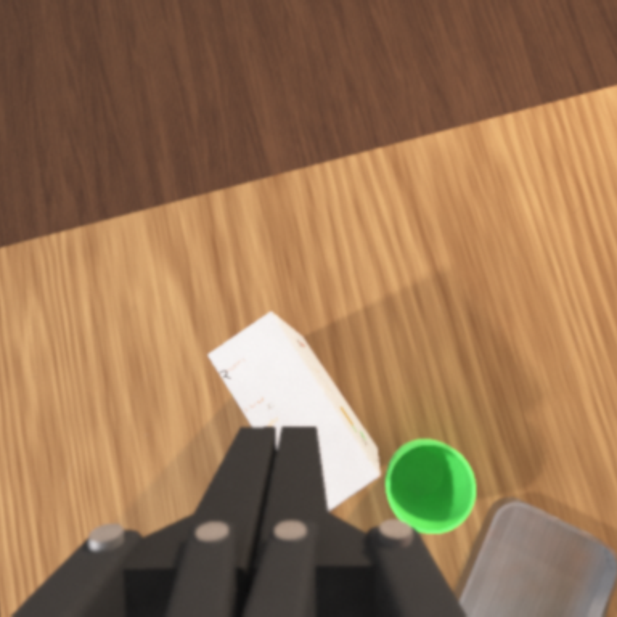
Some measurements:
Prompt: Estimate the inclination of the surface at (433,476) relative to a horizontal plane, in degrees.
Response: around 1°

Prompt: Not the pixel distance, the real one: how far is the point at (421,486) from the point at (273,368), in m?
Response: around 0.170 m

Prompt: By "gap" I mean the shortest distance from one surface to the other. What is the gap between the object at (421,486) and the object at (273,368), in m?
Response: around 0.008 m

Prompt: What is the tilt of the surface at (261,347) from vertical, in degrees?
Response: around 90°

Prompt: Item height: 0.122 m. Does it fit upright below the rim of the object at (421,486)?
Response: no

